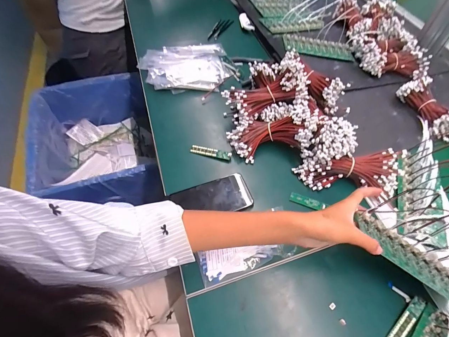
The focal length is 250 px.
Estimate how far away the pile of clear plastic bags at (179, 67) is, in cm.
62.8
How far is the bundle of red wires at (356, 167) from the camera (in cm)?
45.9
